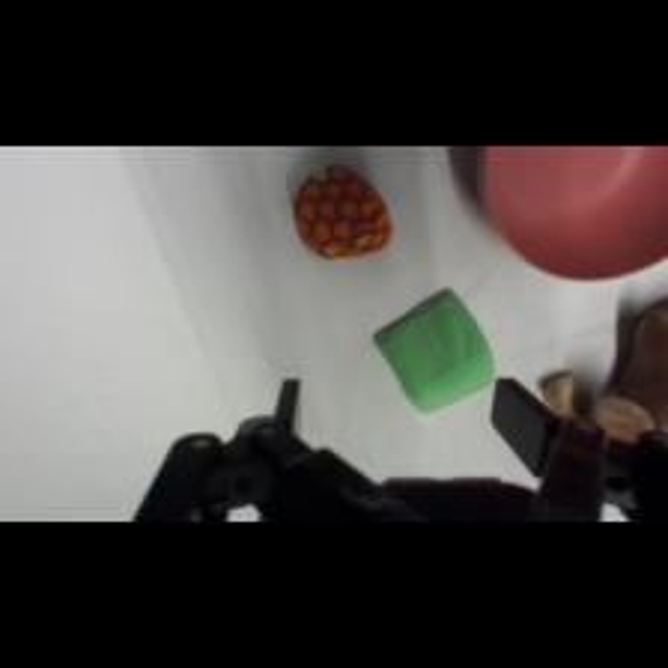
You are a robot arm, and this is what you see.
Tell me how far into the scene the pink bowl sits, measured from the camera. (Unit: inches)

11.2 inches.

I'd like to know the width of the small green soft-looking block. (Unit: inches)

3.0 inches.

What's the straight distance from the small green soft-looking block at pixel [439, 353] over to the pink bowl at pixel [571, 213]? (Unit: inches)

5.9 inches.

